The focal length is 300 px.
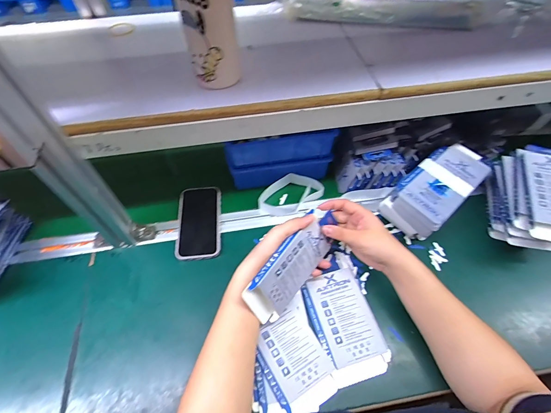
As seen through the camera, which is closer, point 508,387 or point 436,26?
point 508,387

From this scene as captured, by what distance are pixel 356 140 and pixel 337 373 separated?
1.202ft

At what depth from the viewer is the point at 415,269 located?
407 mm

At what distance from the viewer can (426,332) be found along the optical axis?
407mm

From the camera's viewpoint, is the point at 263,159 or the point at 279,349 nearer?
the point at 279,349

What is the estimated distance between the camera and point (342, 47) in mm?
508

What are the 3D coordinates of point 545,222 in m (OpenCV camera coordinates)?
(0.406, 0.024, 0.444)

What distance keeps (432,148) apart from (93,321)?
2.175 feet

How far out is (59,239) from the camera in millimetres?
541

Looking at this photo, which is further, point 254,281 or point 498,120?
point 498,120

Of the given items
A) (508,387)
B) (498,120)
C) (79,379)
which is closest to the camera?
(508,387)

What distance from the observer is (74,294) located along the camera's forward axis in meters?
0.476

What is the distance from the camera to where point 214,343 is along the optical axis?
37.2cm

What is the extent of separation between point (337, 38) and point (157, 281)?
1.668ft

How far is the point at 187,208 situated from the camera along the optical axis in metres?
0.558

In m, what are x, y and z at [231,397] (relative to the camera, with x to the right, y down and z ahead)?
(-0.052, 0.226, 0.349)

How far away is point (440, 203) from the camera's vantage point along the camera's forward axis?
475 mm

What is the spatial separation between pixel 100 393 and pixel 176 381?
101 millimetres

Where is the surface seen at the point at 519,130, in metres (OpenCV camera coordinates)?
(0.529, -0.166, 0.640)

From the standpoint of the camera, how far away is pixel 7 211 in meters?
0.509

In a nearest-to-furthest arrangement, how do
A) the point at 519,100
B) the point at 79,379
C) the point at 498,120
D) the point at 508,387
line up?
1. the point at 508,387
2. the point at 79,379
3. the point at 519,100
4. the point at 498,120

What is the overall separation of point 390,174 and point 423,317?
248 millimetres

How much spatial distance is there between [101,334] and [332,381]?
341 millimetres
